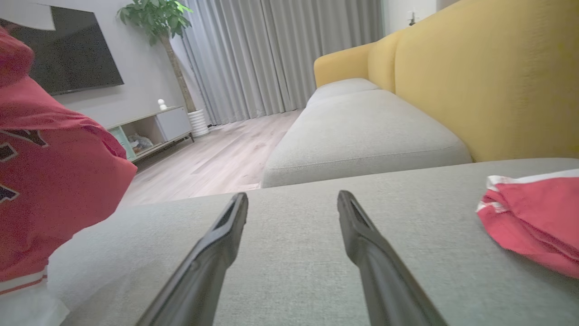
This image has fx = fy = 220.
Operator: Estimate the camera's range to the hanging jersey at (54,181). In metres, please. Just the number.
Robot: 0.197
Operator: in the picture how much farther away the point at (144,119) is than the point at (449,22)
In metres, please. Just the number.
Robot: 1.798
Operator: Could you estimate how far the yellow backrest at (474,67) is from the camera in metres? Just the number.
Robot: 0.519
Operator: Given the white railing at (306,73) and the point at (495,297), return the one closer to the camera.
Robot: Not in frame.
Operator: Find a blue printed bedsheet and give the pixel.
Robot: Can't see any blue printed bedsheet.
